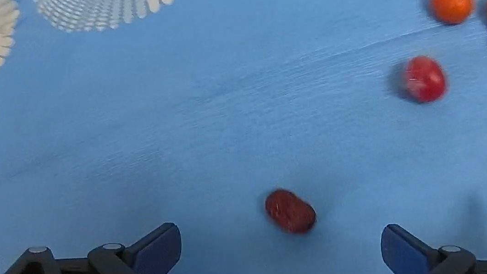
Turn the image a quarter turn anticlockwise: which of the red fruit @ x=423, y=74 or the wrinkled dark red date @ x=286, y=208 is then nearer the left-hand edge? Answer: The red fruit.
Would pushing the red fruit @ x=423, y=74 away from the wrinkled dark red date send it rightward in this image? Answer: Yes.
The arm must reach the wrinkled dark red date, starting from the red fruit @ x=423, y=74; which direction across the image is that, right or left? Answer: Left.
If a pan meant to centre the orange @ x=451, y=1 went the wrong way, which edge of the view would the orange @ x=451, y=1 drift toward, right or left? Answer: Right.
